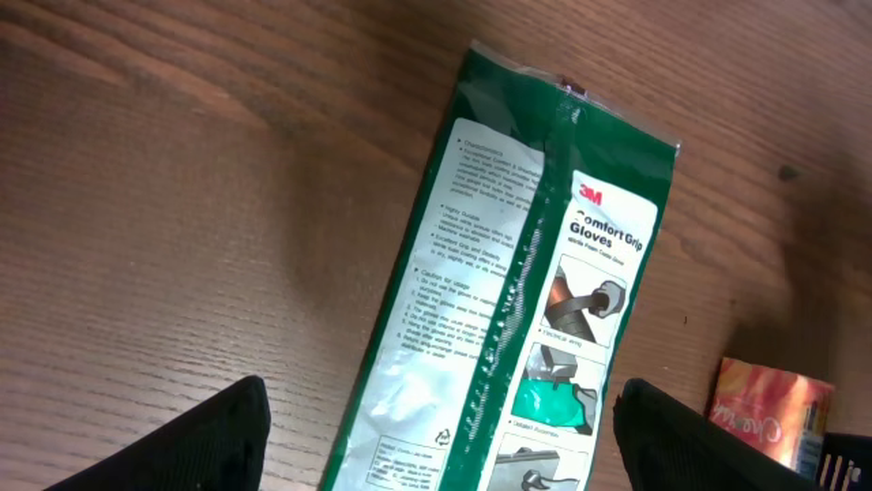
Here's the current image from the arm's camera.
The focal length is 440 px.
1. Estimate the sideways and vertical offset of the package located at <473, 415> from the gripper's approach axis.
Go 1.7 cm to the right and 9.8 cm down.
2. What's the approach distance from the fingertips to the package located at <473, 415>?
Looks like 8.8 cm.
